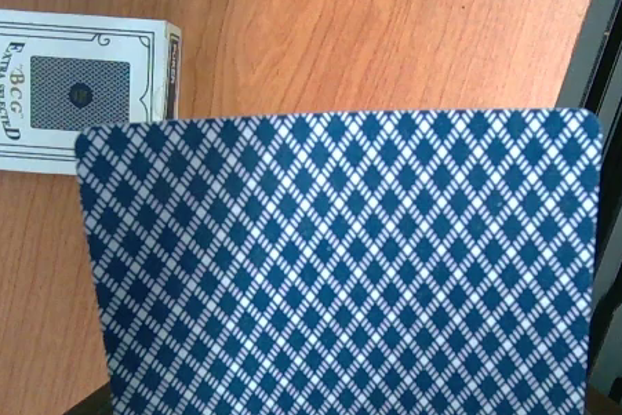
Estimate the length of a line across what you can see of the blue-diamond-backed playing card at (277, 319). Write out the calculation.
Physical size ≈ 6.2 cm
Endpoints: (103, 322), (588, 316)
Size in pixels = sqrt((588 - 103)^2 + (322 - 316)^2) = 485 px
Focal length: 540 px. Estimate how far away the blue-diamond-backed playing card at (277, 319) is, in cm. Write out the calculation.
Depth = focal length * physical size / size in pixels = 540 * 6.2 / 485 = 6.9 cm
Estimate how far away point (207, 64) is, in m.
0.233
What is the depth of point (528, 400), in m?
0.071
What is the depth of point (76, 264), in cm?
24.4
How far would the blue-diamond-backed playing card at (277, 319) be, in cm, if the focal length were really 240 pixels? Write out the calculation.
Depth = focal length * physical size / size in pixels = 240 * 6.2 / 485 = 3.1 cm
